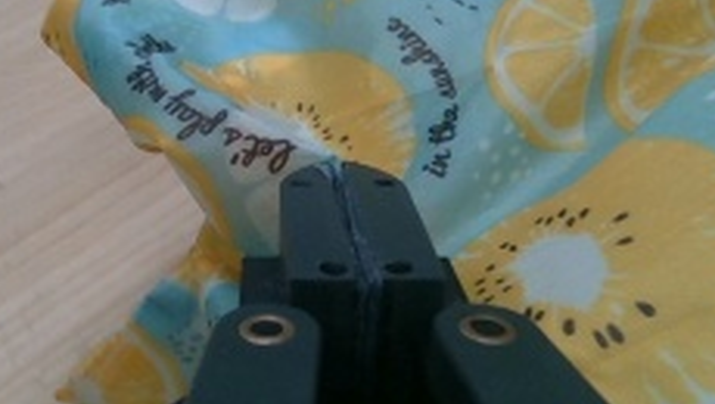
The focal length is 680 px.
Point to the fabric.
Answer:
(570, 91)

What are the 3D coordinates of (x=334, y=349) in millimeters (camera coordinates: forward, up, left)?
(79, -17, 3)

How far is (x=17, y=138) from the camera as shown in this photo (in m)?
0.273

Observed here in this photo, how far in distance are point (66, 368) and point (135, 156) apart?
0.296ft

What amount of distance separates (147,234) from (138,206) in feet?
0.048

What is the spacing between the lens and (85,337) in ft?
0.687

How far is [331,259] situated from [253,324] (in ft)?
0.048

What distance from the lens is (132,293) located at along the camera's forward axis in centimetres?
21.8

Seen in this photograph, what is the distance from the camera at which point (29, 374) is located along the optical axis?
0.663ft

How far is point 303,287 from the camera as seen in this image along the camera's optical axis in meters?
0.077

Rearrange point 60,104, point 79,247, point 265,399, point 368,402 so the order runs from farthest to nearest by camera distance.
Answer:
point 60,104
point 79,247
point 368,402
point 265,399

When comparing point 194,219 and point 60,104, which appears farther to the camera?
point 60,104

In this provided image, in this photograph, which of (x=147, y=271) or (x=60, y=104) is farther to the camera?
(x=60, y=104)

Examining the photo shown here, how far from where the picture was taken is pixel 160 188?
24.7cm

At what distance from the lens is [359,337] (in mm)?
81

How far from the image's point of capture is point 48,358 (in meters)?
0.205

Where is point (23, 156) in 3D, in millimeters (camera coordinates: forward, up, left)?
(265, 19, 139)

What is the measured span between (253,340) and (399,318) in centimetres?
1.9
